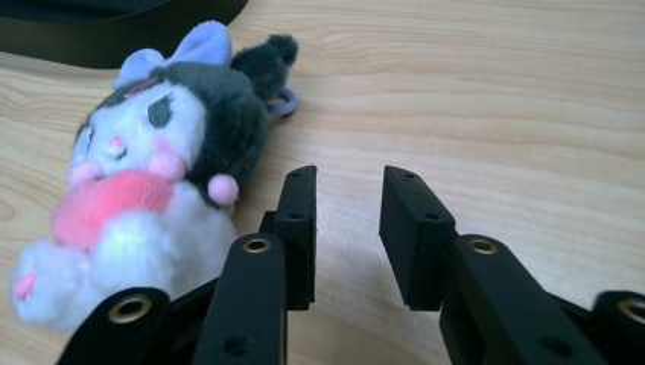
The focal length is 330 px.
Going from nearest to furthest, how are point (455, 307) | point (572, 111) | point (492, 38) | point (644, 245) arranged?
1. point (455, 307)
2. point (644, 245)
3. point (572, 111)
4. point (492, 38)

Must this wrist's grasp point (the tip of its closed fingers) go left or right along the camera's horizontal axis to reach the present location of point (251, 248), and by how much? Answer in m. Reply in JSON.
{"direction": "left", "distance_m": 0.024}

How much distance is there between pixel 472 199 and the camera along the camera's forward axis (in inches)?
5.26

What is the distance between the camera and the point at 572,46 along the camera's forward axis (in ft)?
0.58

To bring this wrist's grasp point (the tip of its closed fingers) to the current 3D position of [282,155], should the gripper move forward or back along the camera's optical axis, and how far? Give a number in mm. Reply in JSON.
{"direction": "forward", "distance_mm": 41}

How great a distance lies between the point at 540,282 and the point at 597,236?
0.03 m

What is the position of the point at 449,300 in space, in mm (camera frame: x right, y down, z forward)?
(28, 26, 73)

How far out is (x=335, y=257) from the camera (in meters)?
0.13

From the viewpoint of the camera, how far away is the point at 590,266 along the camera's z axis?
4.56 inches

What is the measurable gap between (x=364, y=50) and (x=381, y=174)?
0.277 feet

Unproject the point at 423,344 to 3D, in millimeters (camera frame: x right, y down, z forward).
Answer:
(33, 53, 108)

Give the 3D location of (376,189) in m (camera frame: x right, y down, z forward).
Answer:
(0.023, 0.003, 0.140)

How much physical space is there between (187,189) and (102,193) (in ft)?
0.07

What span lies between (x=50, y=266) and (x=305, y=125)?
0.11 m

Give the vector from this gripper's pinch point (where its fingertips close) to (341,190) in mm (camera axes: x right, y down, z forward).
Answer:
(0, -3, 29)

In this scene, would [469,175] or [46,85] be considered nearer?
[469,175]

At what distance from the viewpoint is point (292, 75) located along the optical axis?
7.20 inches

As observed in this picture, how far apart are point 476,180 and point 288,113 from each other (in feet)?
0.30

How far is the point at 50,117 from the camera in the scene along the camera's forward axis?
18.3 cm

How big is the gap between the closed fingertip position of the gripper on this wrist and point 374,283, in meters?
0.03

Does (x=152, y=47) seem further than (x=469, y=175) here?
Yes

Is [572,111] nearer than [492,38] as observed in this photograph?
Yes

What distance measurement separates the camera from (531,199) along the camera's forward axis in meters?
0.13

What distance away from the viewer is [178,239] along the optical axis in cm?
8.3

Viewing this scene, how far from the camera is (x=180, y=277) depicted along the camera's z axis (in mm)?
81

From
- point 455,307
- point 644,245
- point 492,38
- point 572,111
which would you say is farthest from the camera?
point 492,38

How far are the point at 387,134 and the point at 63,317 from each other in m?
0.13
